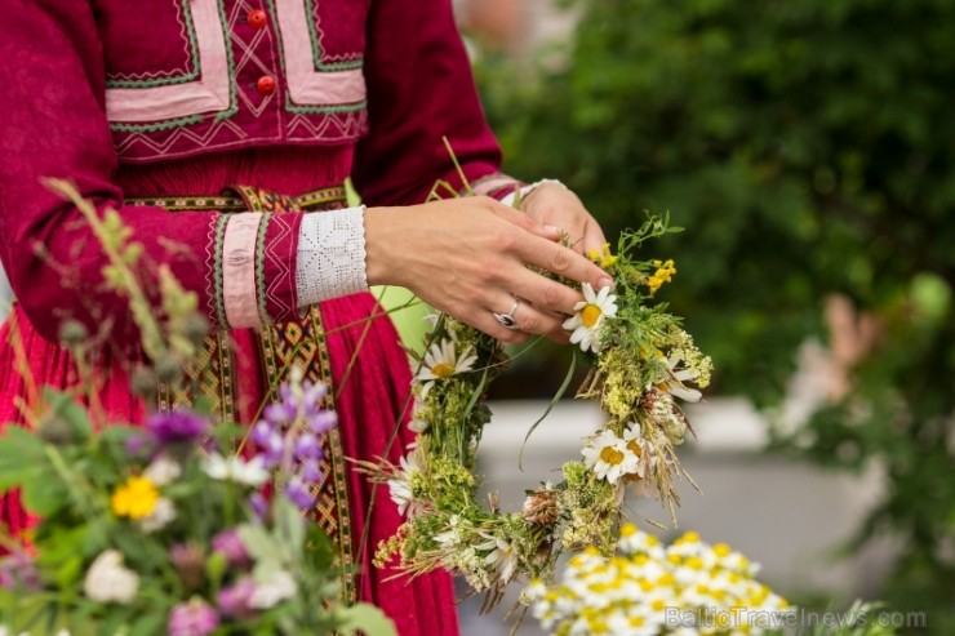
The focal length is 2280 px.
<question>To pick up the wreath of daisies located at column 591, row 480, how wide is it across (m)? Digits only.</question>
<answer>0.27</answer>
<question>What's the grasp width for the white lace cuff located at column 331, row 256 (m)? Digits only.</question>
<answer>0.05</answer>
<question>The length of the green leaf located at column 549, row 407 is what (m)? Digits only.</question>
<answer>0.10</answer>
